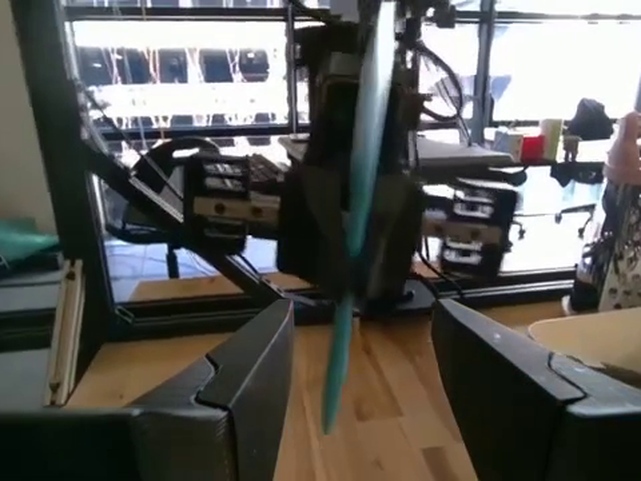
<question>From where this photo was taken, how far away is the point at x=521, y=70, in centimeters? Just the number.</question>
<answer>346</answer>
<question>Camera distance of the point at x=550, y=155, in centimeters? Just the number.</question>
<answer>220</answer>
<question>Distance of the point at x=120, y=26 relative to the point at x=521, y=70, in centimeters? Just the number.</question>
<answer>305</answer>
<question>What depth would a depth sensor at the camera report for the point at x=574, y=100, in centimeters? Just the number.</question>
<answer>357</answer>
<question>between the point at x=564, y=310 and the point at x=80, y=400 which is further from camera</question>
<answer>point at x=564, y=310</answer>
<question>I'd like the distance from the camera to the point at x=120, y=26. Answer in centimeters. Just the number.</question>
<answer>300</answer>
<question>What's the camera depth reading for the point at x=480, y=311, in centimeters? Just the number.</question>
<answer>58</answer>
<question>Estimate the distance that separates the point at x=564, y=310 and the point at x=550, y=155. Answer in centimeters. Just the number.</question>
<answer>191</answer>
